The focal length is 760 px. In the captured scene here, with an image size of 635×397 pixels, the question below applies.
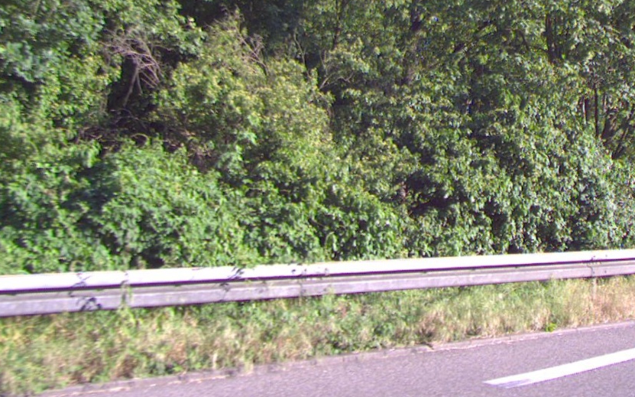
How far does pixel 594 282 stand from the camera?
30.1 feet

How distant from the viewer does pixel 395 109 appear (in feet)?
42.1

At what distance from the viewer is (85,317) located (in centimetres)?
761

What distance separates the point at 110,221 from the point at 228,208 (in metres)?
1.44

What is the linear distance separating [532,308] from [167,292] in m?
3.85

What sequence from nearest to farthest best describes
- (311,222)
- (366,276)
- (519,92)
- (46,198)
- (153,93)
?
1. (366,276)
2. (46,198)
3. (311,222)
4. (153,93)
5. (519,92)

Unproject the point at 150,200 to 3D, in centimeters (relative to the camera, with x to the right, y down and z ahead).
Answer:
(-180, 2, 833)

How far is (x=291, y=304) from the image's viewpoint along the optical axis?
7206 mm

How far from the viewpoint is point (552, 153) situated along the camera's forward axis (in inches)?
509

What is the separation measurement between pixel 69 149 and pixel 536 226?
729 centimetres

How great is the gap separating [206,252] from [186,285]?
5.24ft

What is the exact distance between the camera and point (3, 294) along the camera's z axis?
6.11 meters

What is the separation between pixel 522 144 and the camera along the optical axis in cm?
1180

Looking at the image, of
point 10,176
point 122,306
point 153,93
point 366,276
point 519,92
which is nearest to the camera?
point 122,306

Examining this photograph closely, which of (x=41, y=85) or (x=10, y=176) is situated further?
(x=41, y=85)

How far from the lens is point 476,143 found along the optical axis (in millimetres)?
13195

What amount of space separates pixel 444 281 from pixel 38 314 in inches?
156

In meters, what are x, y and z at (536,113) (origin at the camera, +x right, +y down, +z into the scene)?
(3.79, -1.42, 12.93)

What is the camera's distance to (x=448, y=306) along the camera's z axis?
770cm

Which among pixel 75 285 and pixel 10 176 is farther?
pixel 10 176

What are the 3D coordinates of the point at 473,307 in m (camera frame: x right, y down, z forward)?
(1.60, 1.06, 7.67)

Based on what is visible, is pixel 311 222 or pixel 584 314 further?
pixel 311 222

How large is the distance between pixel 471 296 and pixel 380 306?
96 centimetres
